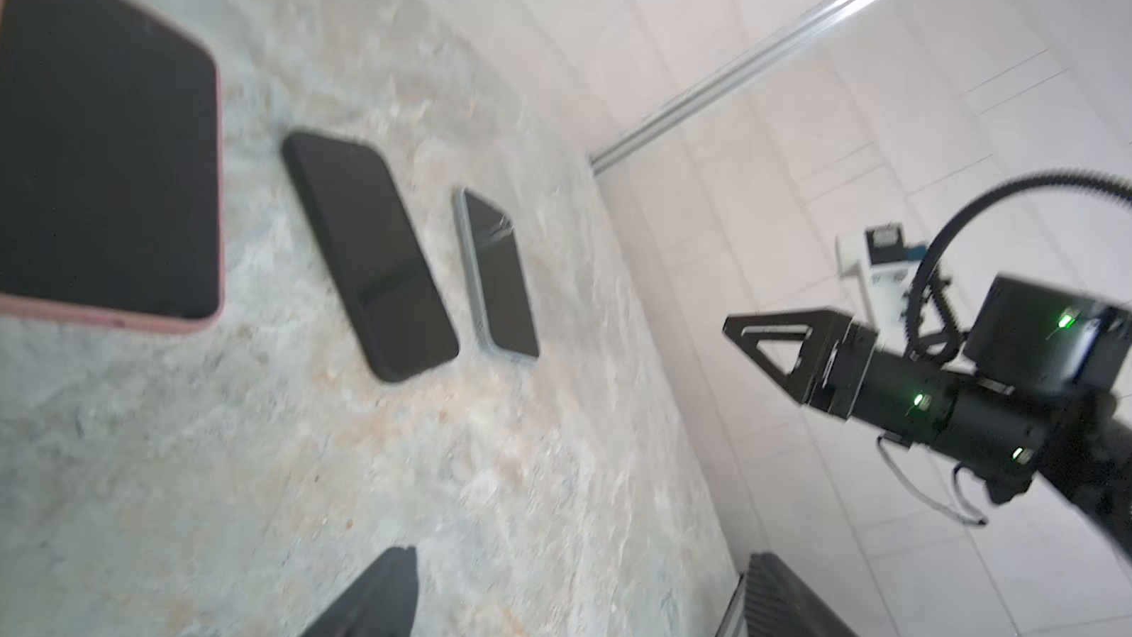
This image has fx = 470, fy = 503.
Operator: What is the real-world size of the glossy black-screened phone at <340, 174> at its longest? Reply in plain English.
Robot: Around 0.151 m long.
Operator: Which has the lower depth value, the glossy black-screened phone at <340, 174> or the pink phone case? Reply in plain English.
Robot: The pink phone case is closer.
